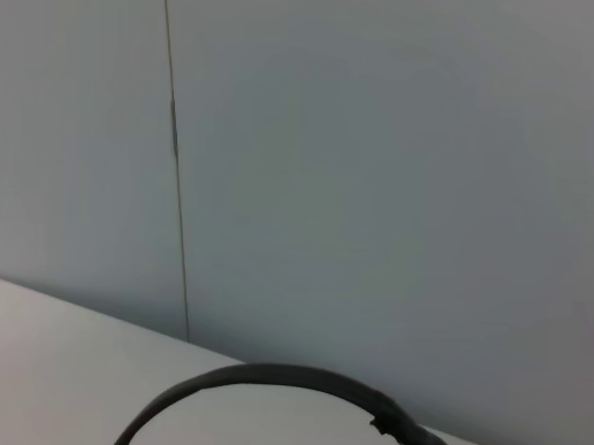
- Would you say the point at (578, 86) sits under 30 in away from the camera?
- Yes
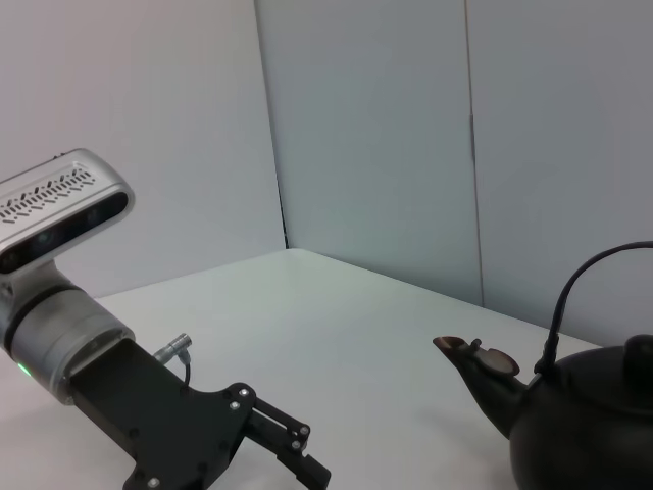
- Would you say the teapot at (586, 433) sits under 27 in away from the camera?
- Yes
